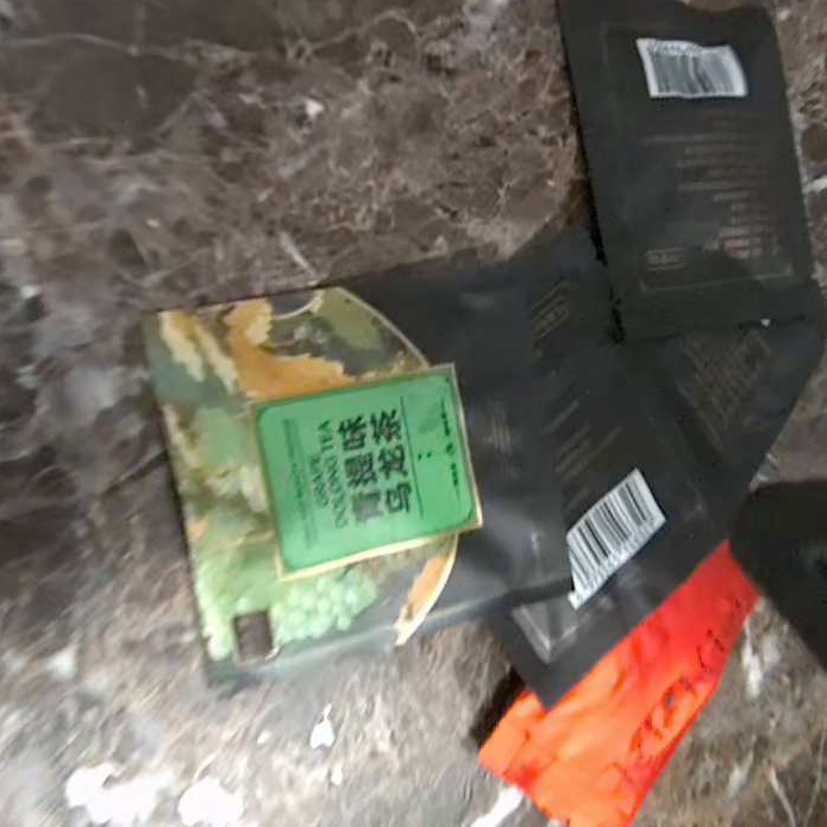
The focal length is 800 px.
Please work out how wide the green sachet is. Answer in cm. Reply in plain English.
Answer: The green sachet: about 8.9 cm.
What is the distance between the camera and the green sachet, in cm? Reply in plain English.
Answer: I'd estimate 18.1 cm.
